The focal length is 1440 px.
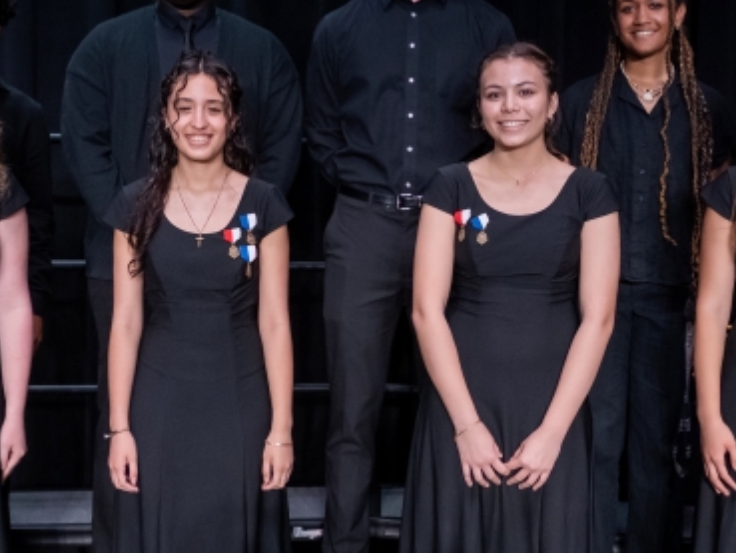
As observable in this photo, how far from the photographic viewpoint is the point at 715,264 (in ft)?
9.47

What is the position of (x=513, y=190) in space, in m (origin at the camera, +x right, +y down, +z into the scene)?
(0.28, -0.17, 2.85)

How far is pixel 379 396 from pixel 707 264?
0.78 metres

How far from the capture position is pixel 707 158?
3.20 meters

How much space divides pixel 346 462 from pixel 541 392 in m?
0.57

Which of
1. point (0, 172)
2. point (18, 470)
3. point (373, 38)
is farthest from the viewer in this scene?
point (18, 470)

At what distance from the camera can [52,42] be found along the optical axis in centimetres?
430

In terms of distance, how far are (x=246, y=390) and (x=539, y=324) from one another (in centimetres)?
59

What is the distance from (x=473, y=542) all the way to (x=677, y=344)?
0.71 metres

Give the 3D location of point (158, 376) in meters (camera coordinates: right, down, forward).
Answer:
(-0.42, 0.20, 2.84)

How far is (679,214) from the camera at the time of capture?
3.20 m

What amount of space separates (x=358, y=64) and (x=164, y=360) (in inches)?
34.9

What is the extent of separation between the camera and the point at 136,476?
2855 millimetres

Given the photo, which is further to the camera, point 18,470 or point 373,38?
point 18,470

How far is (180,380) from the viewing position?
2829 millimetres

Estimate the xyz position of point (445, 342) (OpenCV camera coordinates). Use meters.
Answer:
(0.15, 0.13, 2.81)

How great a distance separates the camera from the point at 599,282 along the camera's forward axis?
2.81 m

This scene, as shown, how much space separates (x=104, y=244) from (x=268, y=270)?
552mm

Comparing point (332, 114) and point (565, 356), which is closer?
point (565, 356)

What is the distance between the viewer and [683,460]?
10.8 ft

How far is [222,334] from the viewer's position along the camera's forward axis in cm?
283

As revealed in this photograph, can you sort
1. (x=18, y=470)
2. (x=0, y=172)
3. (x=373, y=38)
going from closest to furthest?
(x=0, y=172) → (x=373, y=38) → (x=18, y=470)
